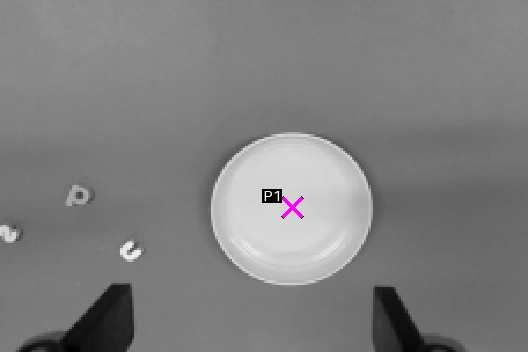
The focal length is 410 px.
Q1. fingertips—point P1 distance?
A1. 14.1 inches, roughly.

